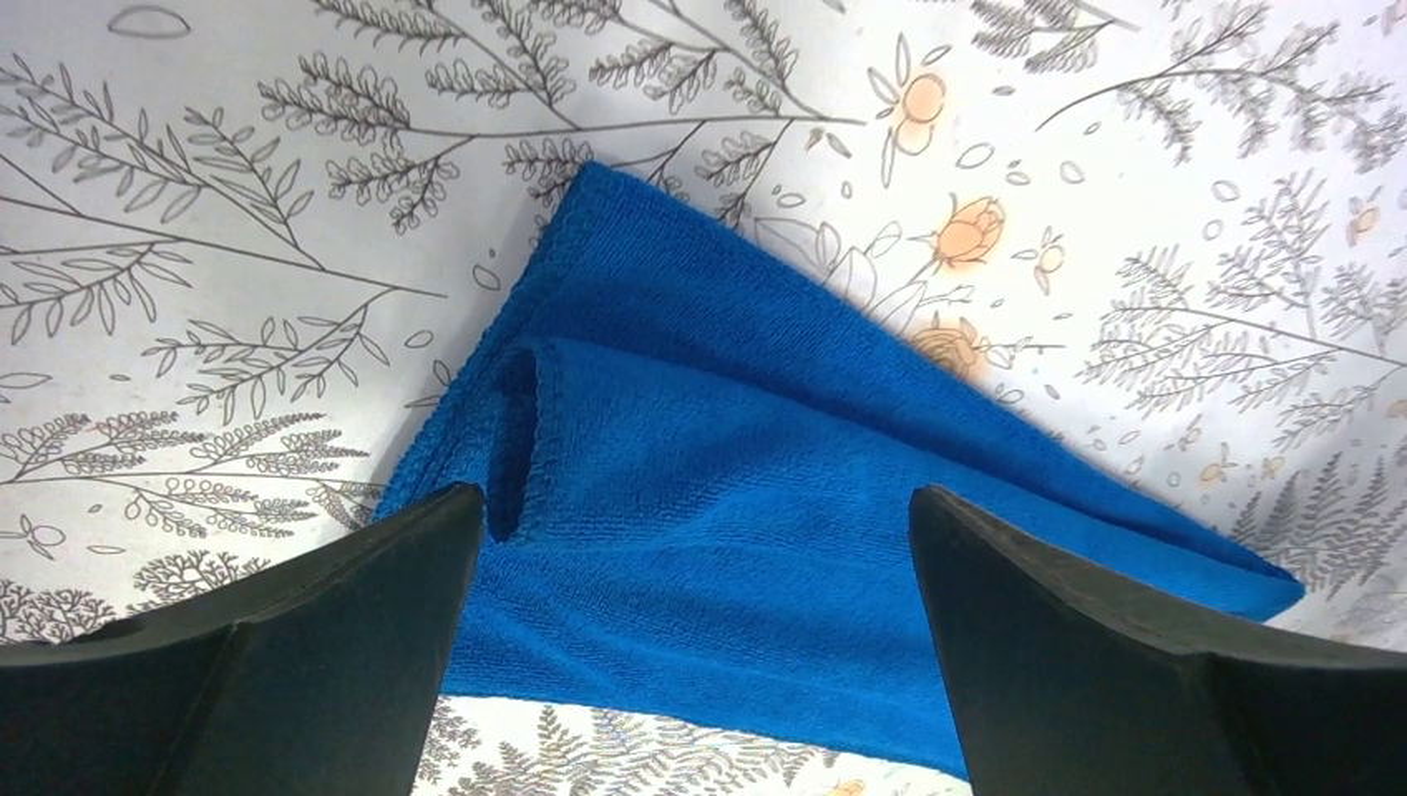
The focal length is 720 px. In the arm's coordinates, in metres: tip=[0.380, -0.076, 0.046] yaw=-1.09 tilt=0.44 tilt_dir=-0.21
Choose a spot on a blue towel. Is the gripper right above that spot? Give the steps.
Blue towel: at (701, 430)
Spot straight below the gripper: (675, 456)
Offset right in the picture ≈ 0.007 m
Offset up in the picture ≈ 0.003 m
Picture right, in the arm's axes = (cos(yaw), sin(yaw)) = (cos(-1.09), sin(-1.09)) = (0.462, -0.887)
Picture up, in the arm's axes = (-sin(yaw), cos(yaw)) = (0.887, 0.462)
Move = offset right × picture right + offset up × picture up = 0.007 × (0.462, -0.887) + 0.003 × (0.887, 0.462) = (0.006, -0.005) m
New position = tip + move = (0.380, -0.076) + (0.006, -0.005) = (0.386, -0.081) m
Length of the move = √(0.006² + (-0.005)²) = 0.008 m
Lined up (within 0.02 m)? 0.008 < 0.02, so yes
